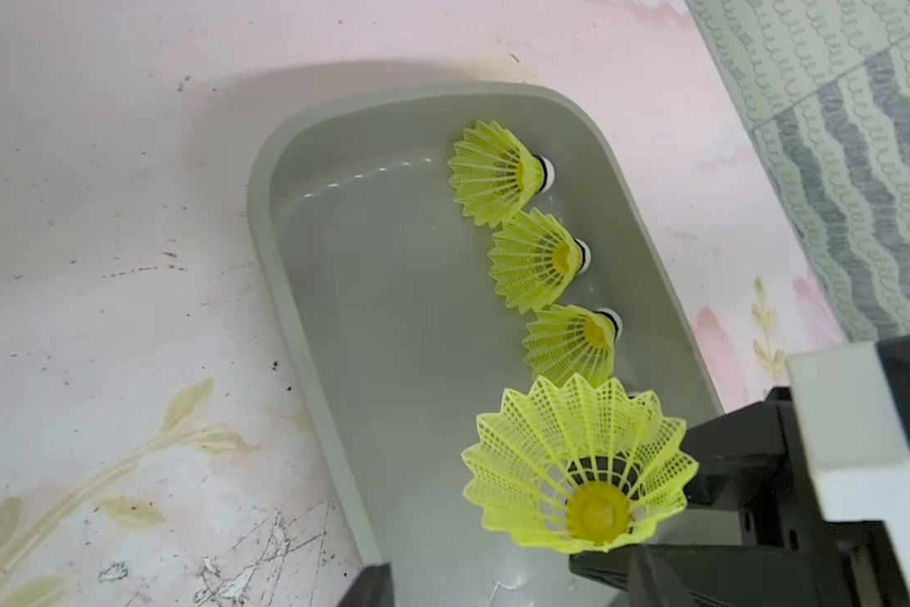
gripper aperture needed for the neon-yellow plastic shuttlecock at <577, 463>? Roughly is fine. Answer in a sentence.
In reality, the neon-yellow plastic shuttlecock at <577, 463> is 7 cm wide.
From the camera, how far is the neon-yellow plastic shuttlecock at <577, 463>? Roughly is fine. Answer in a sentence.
The neon-yellow plastic shuttlecock at <577, 463> appears at a camera distance of 19 cm.
